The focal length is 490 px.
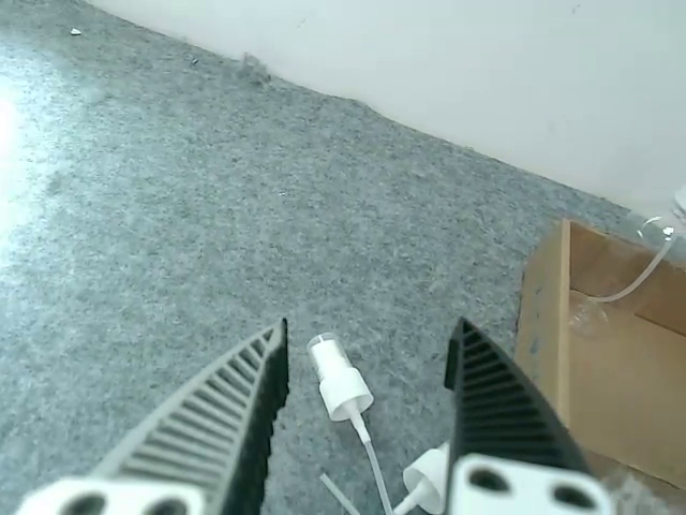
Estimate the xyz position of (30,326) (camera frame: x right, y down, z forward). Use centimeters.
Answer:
(-18.2, 4.3, 29.3)

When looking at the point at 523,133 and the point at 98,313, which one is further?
the point at 523,133

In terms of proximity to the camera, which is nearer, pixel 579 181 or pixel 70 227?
pixel 70 227

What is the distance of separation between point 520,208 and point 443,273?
0.427 ft

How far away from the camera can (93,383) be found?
0.28 metres

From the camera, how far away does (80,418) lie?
273 millimetres

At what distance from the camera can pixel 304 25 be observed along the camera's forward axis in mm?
490

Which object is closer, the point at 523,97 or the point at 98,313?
the point at 98,313

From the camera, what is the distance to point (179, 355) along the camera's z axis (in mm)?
305

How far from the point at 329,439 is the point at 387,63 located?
36.5 cm

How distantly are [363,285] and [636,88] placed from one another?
1.005ft

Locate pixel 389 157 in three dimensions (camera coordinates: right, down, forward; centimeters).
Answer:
(5.3, -9.4, 46.9)

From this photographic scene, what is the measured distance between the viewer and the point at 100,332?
11.79 inches

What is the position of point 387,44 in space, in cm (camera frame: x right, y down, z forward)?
(5.1, -20.6, 47.9)

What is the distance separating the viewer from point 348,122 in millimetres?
480

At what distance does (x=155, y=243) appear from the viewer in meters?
0.35

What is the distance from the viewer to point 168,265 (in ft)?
1.12

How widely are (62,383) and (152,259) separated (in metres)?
0.10

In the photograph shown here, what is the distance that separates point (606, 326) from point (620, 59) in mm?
231

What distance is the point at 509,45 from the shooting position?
0.45 metres

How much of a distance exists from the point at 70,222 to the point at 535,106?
16.53 inches
